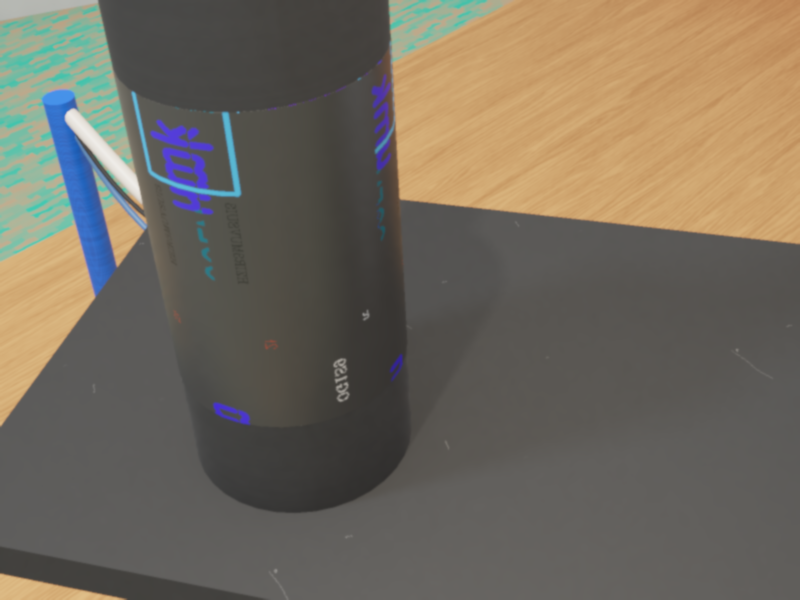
1. Find the distance between point 587,411 and the camera.
~41.1 centimetres
2. What is the distance between the camera and point 658,231?
~49.4 centimetres
3. Which is the more distant of point 91,251 and point 311,67?
point 91,251
4. Compute the depth of point 83,14 in camera coordinates.
~358.4 centimetres
5. Report the depth value at point 720,335.
~44.0 centimetres
6. Tell me the distance from the viewpoint to point 713,545.
~36.3 centimetres
7. dist point 720,335 to point 311,67?
~22.3 centimetres
